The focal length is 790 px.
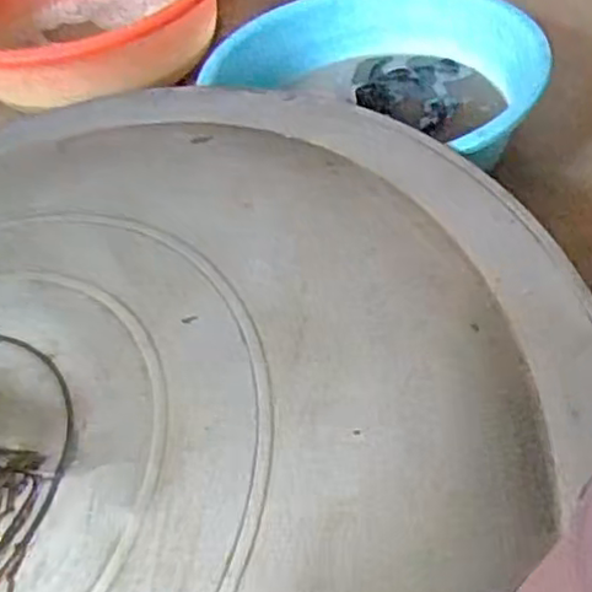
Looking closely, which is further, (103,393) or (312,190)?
(312,190)

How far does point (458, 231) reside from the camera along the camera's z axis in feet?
1.88

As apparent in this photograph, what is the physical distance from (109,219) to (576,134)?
0.51 metres

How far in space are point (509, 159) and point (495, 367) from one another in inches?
14.13

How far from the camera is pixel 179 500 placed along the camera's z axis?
1.464 ft

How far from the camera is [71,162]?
67.5 centimetres

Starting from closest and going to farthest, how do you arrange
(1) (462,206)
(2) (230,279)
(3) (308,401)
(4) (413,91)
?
(3) (308,401) < (2) (230,279) < (1) (462,206) < (4) (413,91)

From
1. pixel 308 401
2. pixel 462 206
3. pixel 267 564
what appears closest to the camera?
pixel 267 564

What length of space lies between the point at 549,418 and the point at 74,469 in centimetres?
27.4

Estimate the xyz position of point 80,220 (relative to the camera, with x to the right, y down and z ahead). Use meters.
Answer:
(-0.156, -0.057, 0.599)

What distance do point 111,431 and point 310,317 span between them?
0.13 metres

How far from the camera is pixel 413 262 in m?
0.54

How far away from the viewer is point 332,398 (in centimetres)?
47.3

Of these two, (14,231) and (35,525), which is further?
(14,231)

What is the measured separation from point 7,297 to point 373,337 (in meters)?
0.25

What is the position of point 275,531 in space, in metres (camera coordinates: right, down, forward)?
(-0.008, 0.119, 0.429)

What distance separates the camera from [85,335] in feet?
1.71

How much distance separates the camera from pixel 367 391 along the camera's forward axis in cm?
47.6

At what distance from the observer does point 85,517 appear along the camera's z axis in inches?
17.81

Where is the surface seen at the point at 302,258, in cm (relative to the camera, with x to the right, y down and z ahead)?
(0.5, -2.6, 53.8)

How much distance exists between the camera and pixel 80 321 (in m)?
0.53

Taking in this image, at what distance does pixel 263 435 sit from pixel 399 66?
57.4 centimetres

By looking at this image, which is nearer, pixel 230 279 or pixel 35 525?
pixel 35 525
